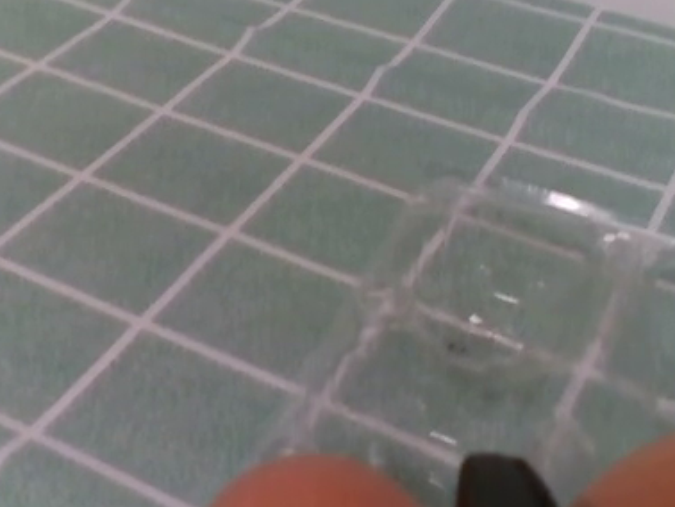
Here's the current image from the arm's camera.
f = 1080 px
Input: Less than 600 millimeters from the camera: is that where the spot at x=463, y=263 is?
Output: Yes.
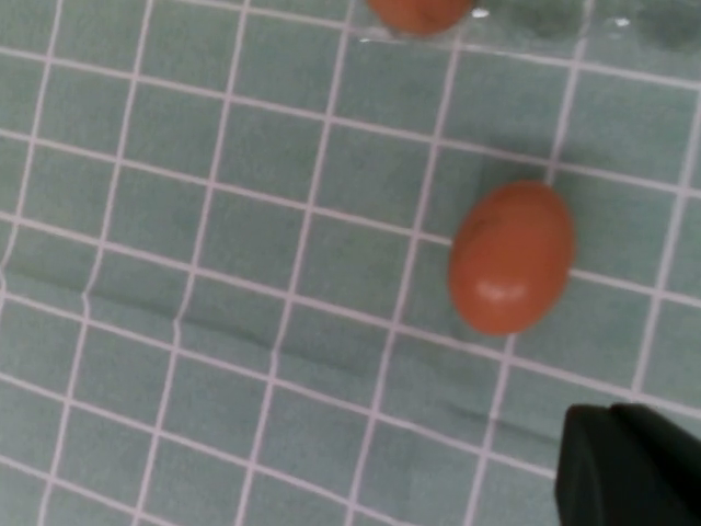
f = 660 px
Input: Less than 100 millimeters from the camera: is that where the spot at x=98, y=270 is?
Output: No.
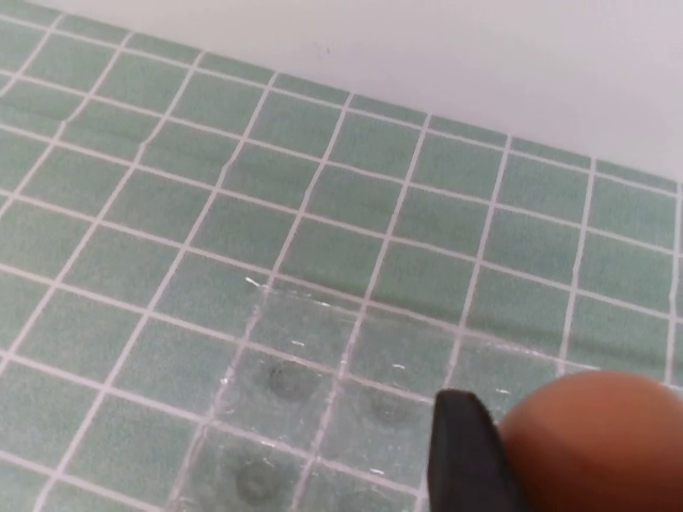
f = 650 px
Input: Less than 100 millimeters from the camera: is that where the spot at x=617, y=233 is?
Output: No.
